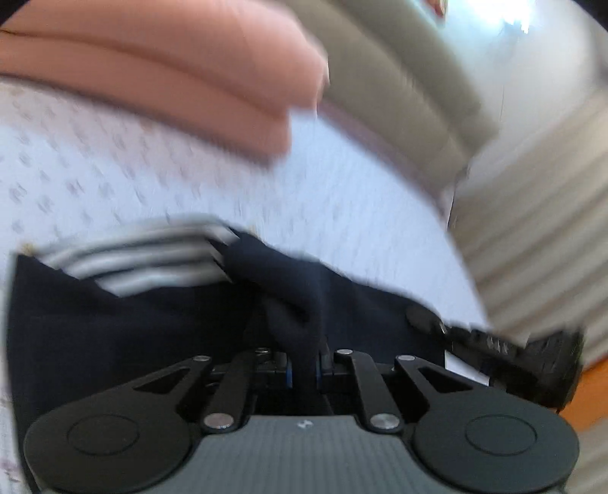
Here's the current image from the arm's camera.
**Question:** Given the point at [325, 195] and the point at [490, 141], return the one farther from the camera.
**Answer:** As for the point at [325, 195] and the point at [490, 141], the farther away is the point at [490, 141].

**Question:** Tell me the distance from the viewpoint to the point at [361, 253].
**Answer:** Along the camera's viewing axis, the point at [361, 253] is 50.1 centimeters out.

**Question:** What's the distance to the point at [430, 275] from the camera position?
**Answer:** The camera sees the point at [430, 275] at a depth of 73.4 centimeters.

**Question:** Work out how far the point at [84, 246] is from the camera's viewpoint.
**Answer:** The point at [84, 246] lies at roughly 18.1 centimeters from the camera.

**Question:** What depth would a depth sensor at the camera report for the point at [491, 79]?
**Answer:** Relative to the camera, the point at [491, 79] sits at a depth of 102.3 centimeters.

